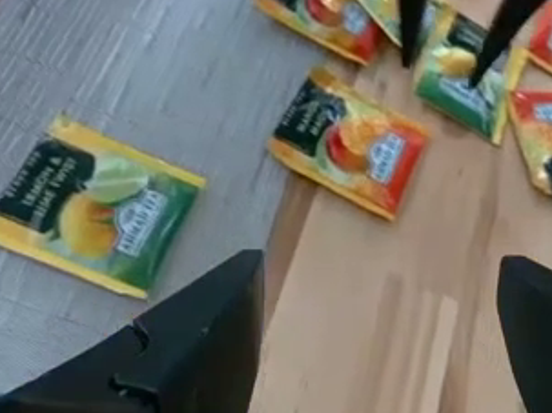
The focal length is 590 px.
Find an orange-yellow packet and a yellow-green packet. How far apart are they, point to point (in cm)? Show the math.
Orange-yellow packet: at (347, 142), depth ≈ 31.8 cm
Yellow-green packet: at (92, 210), depth ≈ 26.5 cm
Difference in the image plane ≈ 12.0 cm
Depth difference = 31.8 − 26.5 = 5.3 cm
Distance = √(difference in the image plane² + depth difference²) = √(12.0² + 5.3²) = 13.1 cm
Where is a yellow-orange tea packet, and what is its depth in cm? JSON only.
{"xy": [306, 0], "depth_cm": 34.9}
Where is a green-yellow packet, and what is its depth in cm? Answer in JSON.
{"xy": [472, 106], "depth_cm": 35.1}
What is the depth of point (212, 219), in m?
0.283
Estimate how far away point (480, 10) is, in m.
0.395
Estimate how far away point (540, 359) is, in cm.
8.9
